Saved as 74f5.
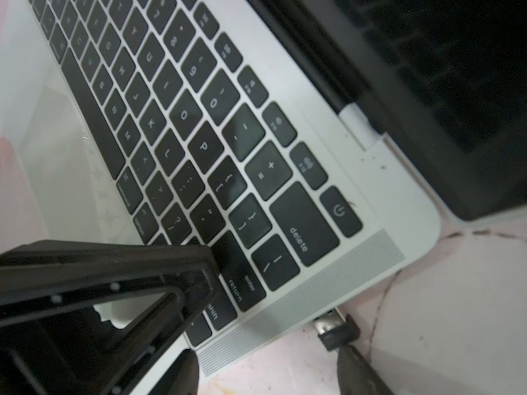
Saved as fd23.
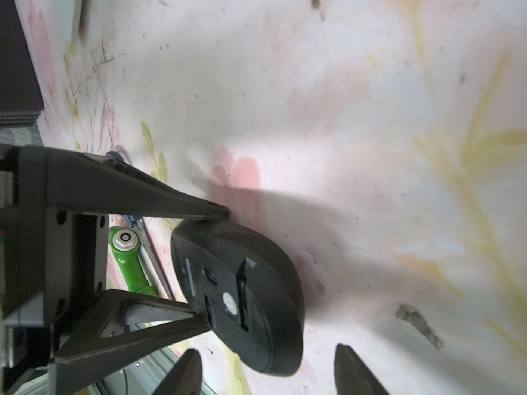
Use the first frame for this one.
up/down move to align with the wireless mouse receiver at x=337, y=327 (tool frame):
Up 1.3 cm
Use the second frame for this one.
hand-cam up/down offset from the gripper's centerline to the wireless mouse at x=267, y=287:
Up 2.1 cm
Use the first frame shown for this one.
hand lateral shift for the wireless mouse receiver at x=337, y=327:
Right 2.6 cm
